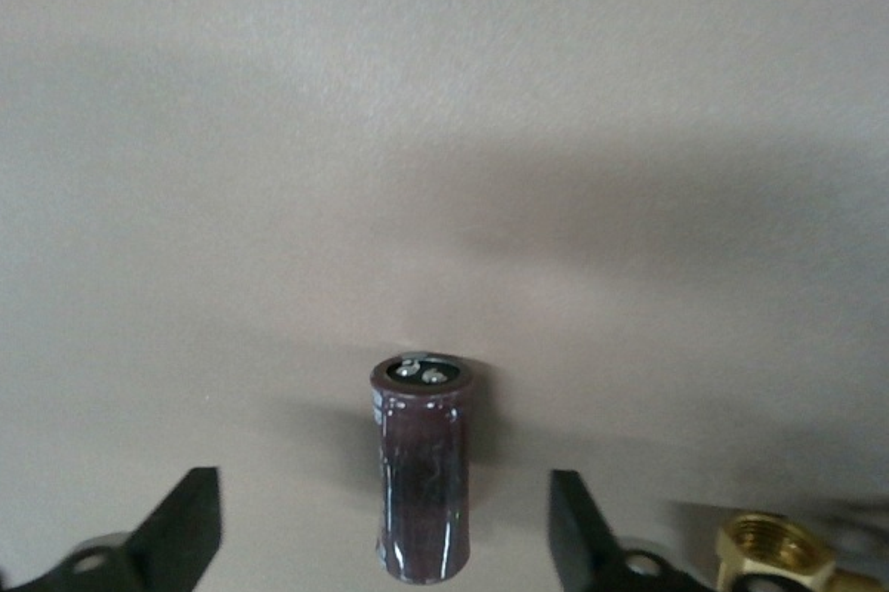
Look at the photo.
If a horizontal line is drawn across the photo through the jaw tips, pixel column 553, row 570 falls below it.
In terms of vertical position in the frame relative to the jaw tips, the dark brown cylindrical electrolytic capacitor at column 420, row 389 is further up.
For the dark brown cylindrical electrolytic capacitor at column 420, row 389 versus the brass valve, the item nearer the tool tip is the dark brown cylindrical electrolytic capacitor.
